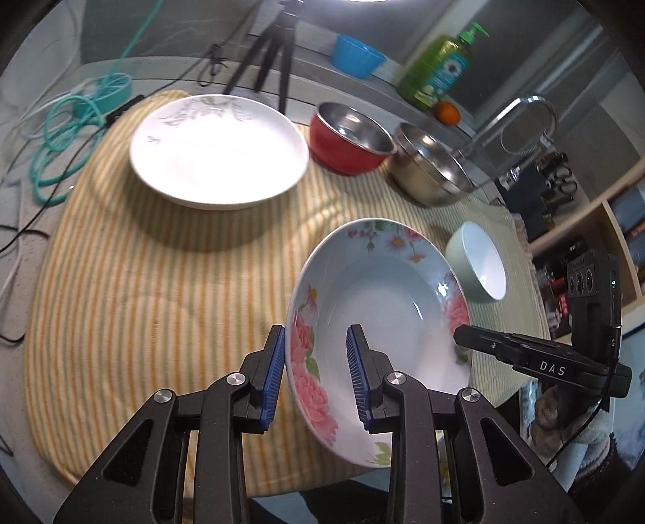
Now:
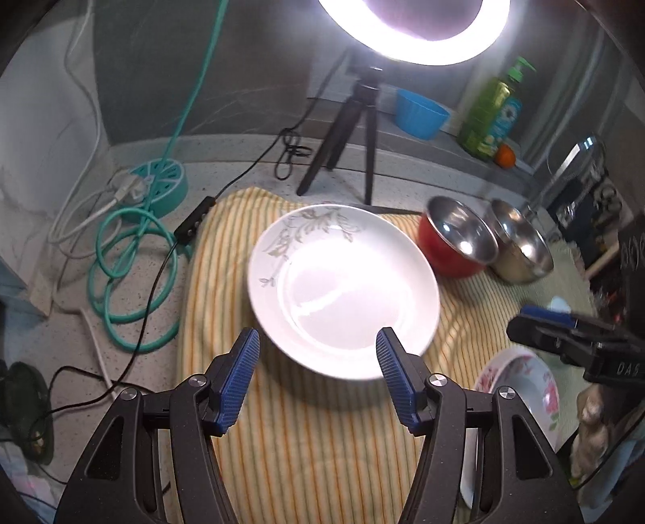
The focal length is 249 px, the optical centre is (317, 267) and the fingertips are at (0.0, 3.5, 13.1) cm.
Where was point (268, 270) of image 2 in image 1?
[158, 132]
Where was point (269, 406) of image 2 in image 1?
[118, 233]
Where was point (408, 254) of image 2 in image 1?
[288, 135]
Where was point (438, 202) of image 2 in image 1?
[330, 106]
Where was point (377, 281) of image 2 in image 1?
[254, 156]
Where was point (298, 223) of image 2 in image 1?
[197, 106]
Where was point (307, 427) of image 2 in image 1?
[141, 258]
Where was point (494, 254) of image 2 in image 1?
[387, 151]
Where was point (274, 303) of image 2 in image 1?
[155, 154]
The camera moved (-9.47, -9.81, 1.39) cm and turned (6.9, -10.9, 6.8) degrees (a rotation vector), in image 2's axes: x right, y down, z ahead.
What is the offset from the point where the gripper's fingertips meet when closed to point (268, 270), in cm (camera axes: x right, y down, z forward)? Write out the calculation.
Same point in image 1: (158, 132)
Lens distortion: too large to triangulate
Depth by eye ≈ 21.9 cm
Right of the camera = (x − centre x) × depth / focal length = (268 − 317) × 21.9 / 249 = -4.3 cm
Down from the camera = (y − centre y) × depth / focal length = (270 − 267) × 21.9 / 249 = 0.3 cm
Offset = (right, down, depth) − fingertips = (-4.3, 0.3, 21.9) − (0.0, 3.5, 13.1) = (-4.3, -3.2, 8.8) cm
Is that point where the fingertips would close? no
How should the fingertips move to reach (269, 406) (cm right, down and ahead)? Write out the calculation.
Same point in image 1: (118, 233)
Lens distortion: too large to triangulate
Depth by eye ≈ 16.9 cm
Right of the camera ≈ -3.7 cm
Down from the camera ≈ 10.8 cm
Offset = (right, down, depth) − fingertips = (-3.7, 10.8, 16.9) − (0.0, 3.5, 13.1) = (-3.7, 7.3, 3.8) cm
Is that point where the fingertips would close? no
